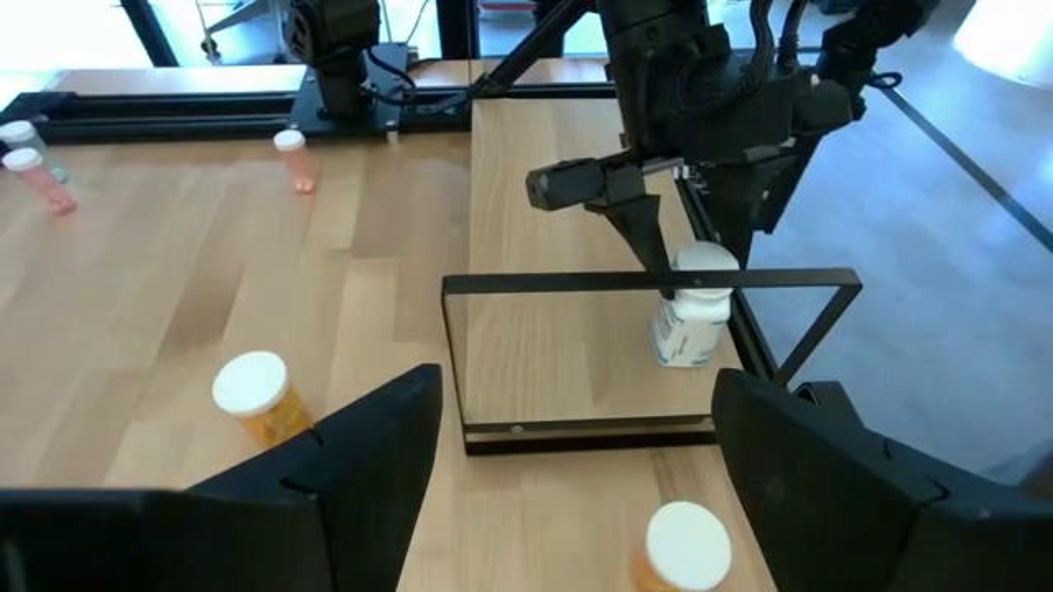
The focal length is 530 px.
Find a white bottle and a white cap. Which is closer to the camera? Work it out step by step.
White bottle: pixel (688, 321), depth ≈ 34.0 cm
White cap: pixel (688, 541), depth ≈ 28.4 cm
Comparison: 28.4 < 34.0
Closer: white cap
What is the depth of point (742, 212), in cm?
32.5
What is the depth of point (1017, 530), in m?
0.047
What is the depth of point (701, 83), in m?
0.265
